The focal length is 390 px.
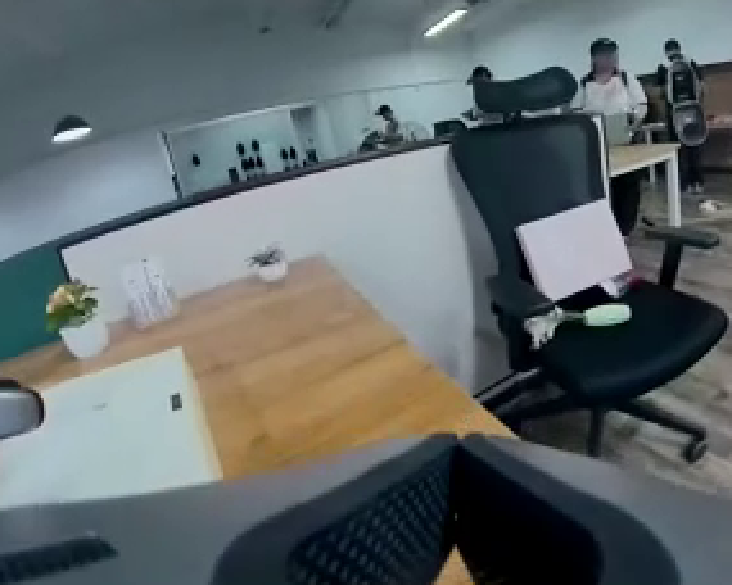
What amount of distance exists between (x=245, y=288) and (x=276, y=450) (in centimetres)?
56.9

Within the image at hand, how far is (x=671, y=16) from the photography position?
2844 mm

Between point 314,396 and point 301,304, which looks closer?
point 314,396

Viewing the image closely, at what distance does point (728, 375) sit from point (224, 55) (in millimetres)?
6497

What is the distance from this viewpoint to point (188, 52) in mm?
4924

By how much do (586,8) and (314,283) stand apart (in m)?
5.52

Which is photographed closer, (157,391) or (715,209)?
(157,391)

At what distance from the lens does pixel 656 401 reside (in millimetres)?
1083

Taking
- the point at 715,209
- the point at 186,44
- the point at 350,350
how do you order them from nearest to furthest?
the point at 350,350
the point at 715,209
the point at 186,44

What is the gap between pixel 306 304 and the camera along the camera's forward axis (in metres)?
0.70

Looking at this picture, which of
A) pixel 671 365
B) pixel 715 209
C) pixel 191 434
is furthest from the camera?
pixel 715 209

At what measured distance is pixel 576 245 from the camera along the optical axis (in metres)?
0.99

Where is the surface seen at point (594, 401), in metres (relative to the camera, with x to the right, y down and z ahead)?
(0.480, 0.252, 0.734)

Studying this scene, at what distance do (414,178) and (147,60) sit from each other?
5.77 meters

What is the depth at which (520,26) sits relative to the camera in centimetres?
465.9

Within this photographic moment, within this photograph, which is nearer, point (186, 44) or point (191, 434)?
point (191, 434)

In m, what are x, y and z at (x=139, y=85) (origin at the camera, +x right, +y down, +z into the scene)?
(-3.332, -2.761, 4.882)

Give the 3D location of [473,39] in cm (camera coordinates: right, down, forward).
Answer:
(161.2, -416.5, 537.2)

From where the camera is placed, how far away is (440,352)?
1.24 metres

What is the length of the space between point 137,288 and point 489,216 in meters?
0.89

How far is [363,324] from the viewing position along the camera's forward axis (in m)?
0.57

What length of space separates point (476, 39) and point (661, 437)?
643.1cm

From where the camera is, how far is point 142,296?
0.80m
